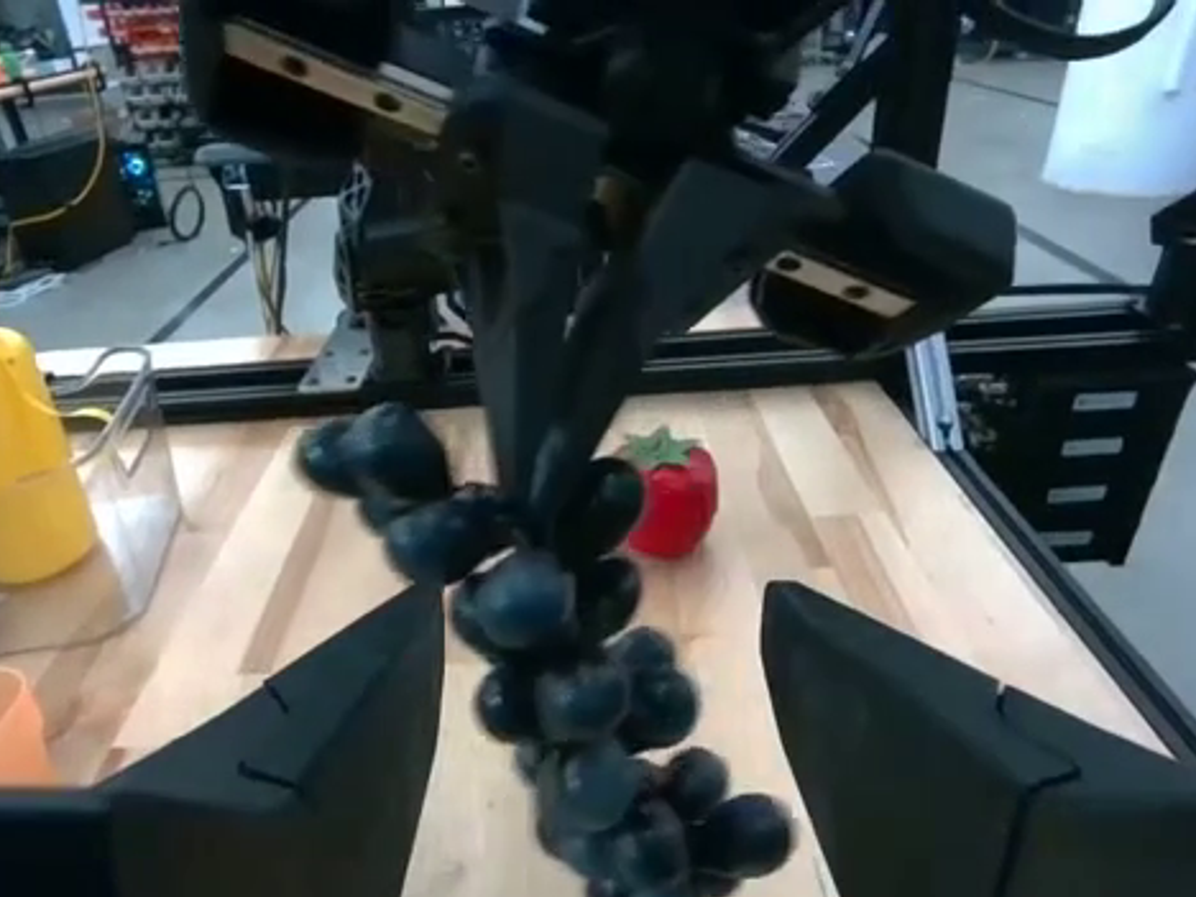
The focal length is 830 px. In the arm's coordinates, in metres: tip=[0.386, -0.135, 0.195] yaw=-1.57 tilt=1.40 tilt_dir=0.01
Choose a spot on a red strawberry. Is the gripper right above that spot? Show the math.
Red strawberry: pixel (670, 461)
Where the gripper would land: below the picture
Offset right in the picture ~ 0.051 m
Offset up in the picture ~ 0.296 m
Picture right, in the arm's axes = (cos(yaw), sin(yaw)) = (cos(-1.57), sin(-1.57)) = (0.001, -1.000)
Picture up, in the arm's axes = (-sin(yaw), cos(yaw)) = (1.000, 0.001)
Move = offset right * picture right + offset up * picture up = 0.051 * (0.001, -1.000) + 0.296 * (1.000, 0.001) = (0.296, -0.051) m
Target = tip + move = (0.386, -0.135) + (0.296, -0.051) = (0.682, -0.186) m
Distance to move = sqrt(0.296**2 + (-0.051)**2) = 0.300 m
Lined up (within 0.02 m)? 0.300 >= 0.02, so no
